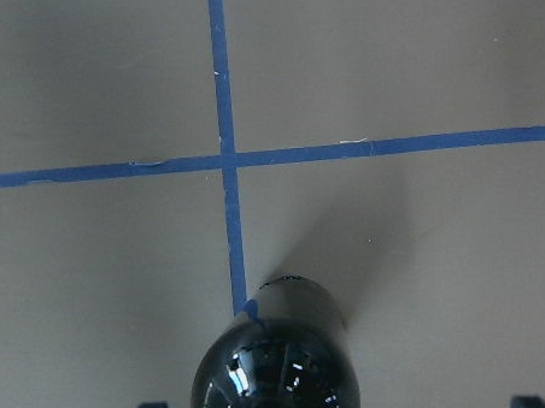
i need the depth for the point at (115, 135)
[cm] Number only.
39.4
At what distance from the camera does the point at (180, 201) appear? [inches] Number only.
15.4
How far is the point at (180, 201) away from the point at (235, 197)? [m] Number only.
0.039
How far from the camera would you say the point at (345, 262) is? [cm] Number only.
38.3
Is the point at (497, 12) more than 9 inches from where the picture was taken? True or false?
true
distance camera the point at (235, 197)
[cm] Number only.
38.8
